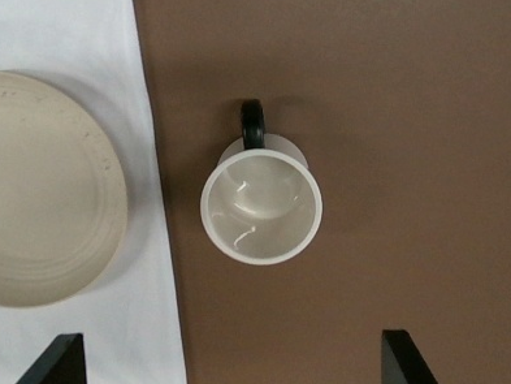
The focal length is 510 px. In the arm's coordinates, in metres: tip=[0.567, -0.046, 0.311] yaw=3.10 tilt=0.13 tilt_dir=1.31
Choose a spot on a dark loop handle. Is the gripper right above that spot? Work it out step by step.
Dark loop handle: at (254, 129)
Spot straight below the gripper: (261, 139)
Error right in the image ≈ -0.004 m
Error up in the image ≈ 0.021 m
Image right, in the arm's axes = (cos(yaw), sin(yaw)) = (cos(3.10), sin(3.10)) = (-0.999, 0.042)
Image up, in the arm's axes = (-sin(yaw), cos(yaw)) = (-0.042, -0.999)
Move = error right × image right + error up × image up = -0.004 × (-0.999, 0.042) + 0.021 × (-0.042, -0.999) = (0.003, -0.021) m
Goal = tip + move = (0.567, -0.046) + (0.003, -0.021) = (0.570, -0.067) m
Distance to move = √(0.003² + (-0.021)²) = 0.021 m
Lined up (within 0.02 m)? 0.021 ≥ 0.02, so no
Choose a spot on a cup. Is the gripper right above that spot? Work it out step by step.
Cup: at (262, 197)
Spot straight below the gripper: (261, 139)
Error right in the image ≈ 0.000 m
Error up in the image ≈ -0.056 m
Image right, in the arm's axes = (cos(yaw), sin(yaw)) = (cos(3.10), sin(3.10)) = (-0.999, 0.042)
Image up, in the arm's axes = (-sin(yaw), cos(yaw)) = (-0.042, -0.999)
Move = error right × image right + error up × image up = 0.000 × (-0.999, 0.042) + (-0.056) × (-0.042, -0.999) = (0.002, 0.056) m
Goal = tip + move = (0.567, -0.046) + (0.002, 0.056) = (0.569, 0.010) m
Distance to move = √(0.002² + 0.056²) = 0.056 m
Lined up (within 0.02 m)? 0.056 ≥ 0.02, so no
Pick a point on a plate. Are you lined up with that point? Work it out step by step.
Plate: at (1, 180)
Spot straight below the gripper: (261, 139)
Error right in the image ≈ -0.242 m
Error up in the image ≈ -0.036 m
Image right, in the arm's axes = (cos(yaw), sin(yaw)) = (cos(3.10), sin(3.10)) = (-0.999, 0.042)
Image up, in the arm's axes = (-sin(yaw), cos(yaw)) = (-0.042, -0.999)
Move = error right × image right + error up × image up = -0.242 × (-0.999, 0.042) + (-0.036) × (-0.042, -0.999) = (0.243, 0.026) m
Goal = tip + move = (0.567, -0.046) + (0.243, 0.026) = (0.810, -0.020) m
Distance to move = √(0.243² + 0.026²) = 0.244 m
Lined up (within 0.02 m)? 0.244 ≥ 0.02, so no
